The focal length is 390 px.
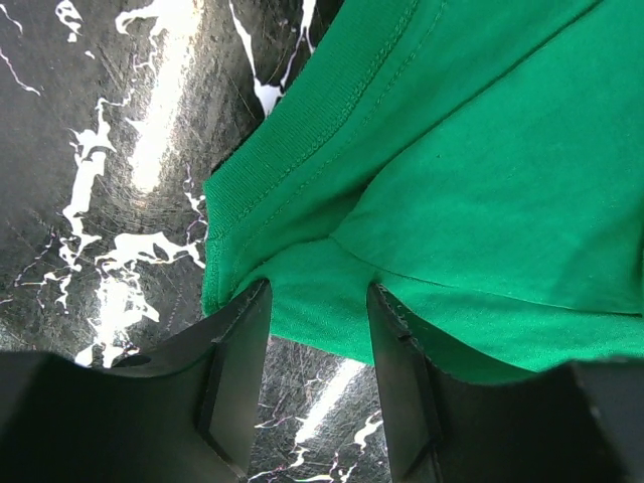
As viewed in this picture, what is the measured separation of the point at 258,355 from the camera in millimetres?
127

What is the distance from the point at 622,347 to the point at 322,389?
0.139 m

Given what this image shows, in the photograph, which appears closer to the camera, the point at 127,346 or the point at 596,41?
the point at 596,41

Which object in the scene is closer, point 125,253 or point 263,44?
point 263,44

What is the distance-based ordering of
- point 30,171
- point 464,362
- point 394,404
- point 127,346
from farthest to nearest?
point 127,346 → point 30,171 → point 394,404 → point 464,362

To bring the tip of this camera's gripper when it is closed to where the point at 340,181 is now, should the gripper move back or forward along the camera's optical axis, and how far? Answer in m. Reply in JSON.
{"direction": "back", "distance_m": 0.018}

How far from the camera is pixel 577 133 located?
13.0cm

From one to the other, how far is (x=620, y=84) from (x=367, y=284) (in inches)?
4.15

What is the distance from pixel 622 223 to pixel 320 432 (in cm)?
17.2

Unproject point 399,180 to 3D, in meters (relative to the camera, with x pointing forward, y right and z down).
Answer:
(0.132, 0.026, -0.022)

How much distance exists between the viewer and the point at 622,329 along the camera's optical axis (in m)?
0.171

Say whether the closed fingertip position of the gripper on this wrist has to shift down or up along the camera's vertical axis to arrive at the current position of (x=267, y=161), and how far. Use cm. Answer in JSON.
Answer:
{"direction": "up", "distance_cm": 4.6}

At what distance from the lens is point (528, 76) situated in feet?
0.389

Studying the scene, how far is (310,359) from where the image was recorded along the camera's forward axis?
0.598ft

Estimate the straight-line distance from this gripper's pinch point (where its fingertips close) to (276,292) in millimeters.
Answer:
17

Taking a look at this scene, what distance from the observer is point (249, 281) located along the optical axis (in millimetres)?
149

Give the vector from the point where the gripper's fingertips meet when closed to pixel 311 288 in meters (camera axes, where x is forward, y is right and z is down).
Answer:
(0.002, -0.003, -0.003)

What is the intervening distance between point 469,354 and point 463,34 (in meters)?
0.088

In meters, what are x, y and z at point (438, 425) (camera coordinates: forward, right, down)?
(0.066, 0.019, 0.031)

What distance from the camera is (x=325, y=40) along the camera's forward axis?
0.111 m

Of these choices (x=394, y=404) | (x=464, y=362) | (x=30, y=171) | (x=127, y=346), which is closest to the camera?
(x=464, y=362)

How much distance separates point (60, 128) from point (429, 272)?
0.134 metres

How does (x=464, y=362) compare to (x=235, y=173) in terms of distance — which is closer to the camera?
(x=464, y=362)

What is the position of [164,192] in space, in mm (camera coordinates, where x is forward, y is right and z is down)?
(134, -54, -18)

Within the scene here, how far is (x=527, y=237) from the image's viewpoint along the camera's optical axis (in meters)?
0.150

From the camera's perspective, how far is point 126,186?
0.131 m

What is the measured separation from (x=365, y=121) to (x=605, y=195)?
0.095 metres
